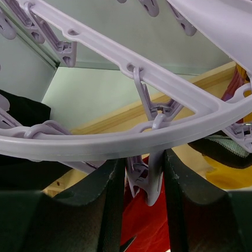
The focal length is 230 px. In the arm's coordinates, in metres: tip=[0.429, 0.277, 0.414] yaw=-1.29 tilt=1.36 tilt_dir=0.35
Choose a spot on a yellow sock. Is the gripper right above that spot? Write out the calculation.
Yellow sock: at (238, 175)
Where the gripper would land: (201, 210)
Error right in the image ≈ 0.078 m
Error up in the image ≈ 0.042 m
Image right, in the arm's axes = (cos(yaw), sin(yaw)) = (cos(-1.29), sin(-1.29)) = (0.277, -0.961)
Image up, in the arm's axes = (-sin(yaw), cos(yaw)) = (0.961, 0.277)
Move = error right × image right + error up × image up = 0.078 × (0.277, -0.961) + 0.042 × (0.961, 0.277) = (0.062, -0.063) m
New position = tip + move = (0.429, 0.277) + (0.062, -0.063) = (0.491, 0.214) m
Length of the move = √(0.062² + (-0.063)²) = 0.088 m
Lined up (within 0.02 m)? 0.088 ≥ 0.02, so no
